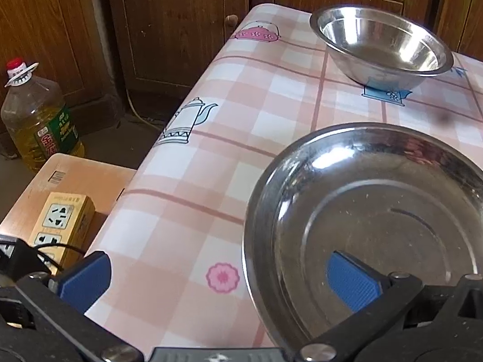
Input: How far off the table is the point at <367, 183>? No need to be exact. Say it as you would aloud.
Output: zero millimetres
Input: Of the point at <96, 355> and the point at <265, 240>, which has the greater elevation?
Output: the point at <96, 355>
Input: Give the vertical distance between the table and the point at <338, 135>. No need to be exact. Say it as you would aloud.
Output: twenty-four millimetres
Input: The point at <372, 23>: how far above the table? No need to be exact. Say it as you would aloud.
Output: thirty-eight millimetres
